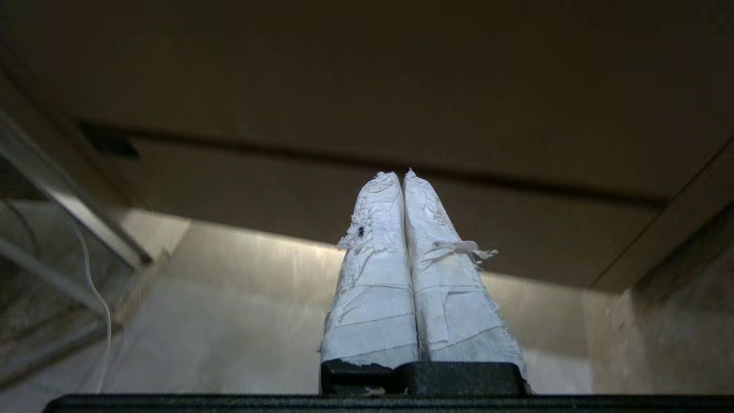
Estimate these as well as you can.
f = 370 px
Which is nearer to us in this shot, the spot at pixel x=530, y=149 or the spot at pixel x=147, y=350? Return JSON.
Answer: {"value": "spot at pixel x=530, y=149"}
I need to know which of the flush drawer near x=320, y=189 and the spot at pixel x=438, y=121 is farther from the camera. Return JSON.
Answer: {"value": "flush drawer near x=320, y=189"}
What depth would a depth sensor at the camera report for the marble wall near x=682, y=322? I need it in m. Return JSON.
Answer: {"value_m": 0.557}
